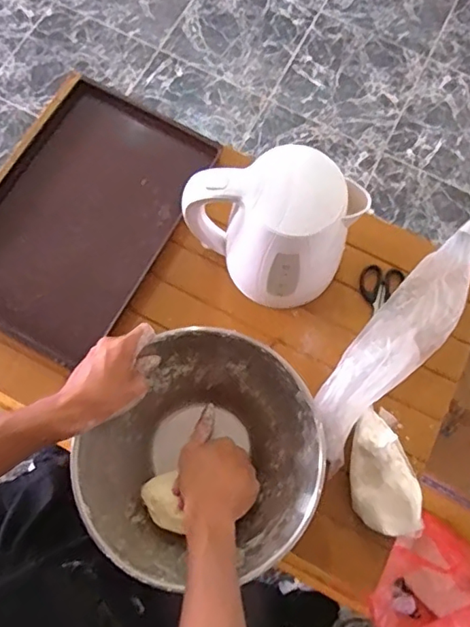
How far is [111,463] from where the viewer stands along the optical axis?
623 millimetres

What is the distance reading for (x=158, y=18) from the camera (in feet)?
5.574

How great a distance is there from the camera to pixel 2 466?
51.8cm

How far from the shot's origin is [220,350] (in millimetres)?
674

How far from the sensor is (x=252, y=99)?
5.423 ft

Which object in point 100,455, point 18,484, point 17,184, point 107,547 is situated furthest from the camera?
point 17,184

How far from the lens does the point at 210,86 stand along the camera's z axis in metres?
1.660

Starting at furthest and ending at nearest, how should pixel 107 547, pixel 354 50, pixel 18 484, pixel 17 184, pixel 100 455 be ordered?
pixel 354 50 > pixel 17 184 > pixel 18 484 > pixel 100 455 > pixel 107 547

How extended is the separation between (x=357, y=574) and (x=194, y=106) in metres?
1.393

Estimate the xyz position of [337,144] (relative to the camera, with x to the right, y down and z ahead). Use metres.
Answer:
(0.312, -0.514, 1.606)

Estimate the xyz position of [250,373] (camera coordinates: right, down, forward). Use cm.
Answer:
(1.9, 7.2, 66.5)

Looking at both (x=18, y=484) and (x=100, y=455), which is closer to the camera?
(x=100, y=455)

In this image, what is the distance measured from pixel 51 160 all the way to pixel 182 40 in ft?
3.730

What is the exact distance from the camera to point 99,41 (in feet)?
5.531

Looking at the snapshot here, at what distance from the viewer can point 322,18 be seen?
1.706m

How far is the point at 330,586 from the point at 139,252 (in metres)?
0.728

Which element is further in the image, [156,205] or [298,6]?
[298,6]

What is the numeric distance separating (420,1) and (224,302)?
1.544 metres

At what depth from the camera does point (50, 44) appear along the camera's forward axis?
1681 millimetres

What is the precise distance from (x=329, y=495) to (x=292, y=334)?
203 millimetres

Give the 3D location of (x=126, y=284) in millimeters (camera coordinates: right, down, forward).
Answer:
(-147, -41, 737)

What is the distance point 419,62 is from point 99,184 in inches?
53.11

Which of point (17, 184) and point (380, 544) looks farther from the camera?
point (17, 184)
